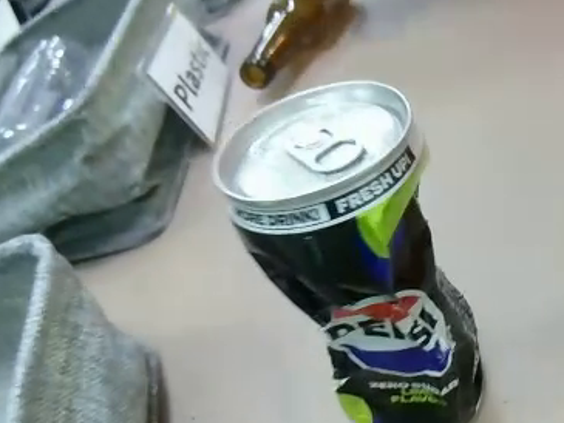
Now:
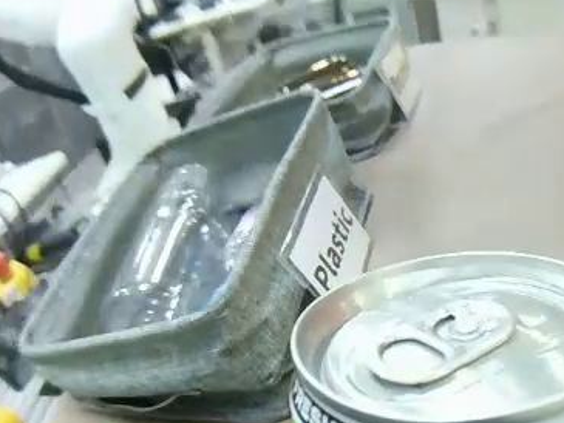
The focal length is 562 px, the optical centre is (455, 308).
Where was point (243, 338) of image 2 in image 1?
[104, 144]
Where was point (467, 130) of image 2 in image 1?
out of view
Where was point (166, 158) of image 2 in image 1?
[24, 46]
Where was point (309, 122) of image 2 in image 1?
out of view
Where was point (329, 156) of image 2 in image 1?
out of view
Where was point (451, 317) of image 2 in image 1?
moved
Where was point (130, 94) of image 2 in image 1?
out of view
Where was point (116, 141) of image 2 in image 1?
out of view
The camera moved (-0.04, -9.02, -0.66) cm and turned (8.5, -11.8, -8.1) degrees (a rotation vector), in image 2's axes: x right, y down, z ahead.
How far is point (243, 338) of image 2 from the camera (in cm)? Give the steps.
Same point in image 1: (104, 144)
Lens distortion: too large to triangulate
Estimated depth ≈ 31.4 cm
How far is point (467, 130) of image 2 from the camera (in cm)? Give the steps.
Same point in image 1: out of view, so can't triangulate
Estimated depth ≈ 61.9 cm
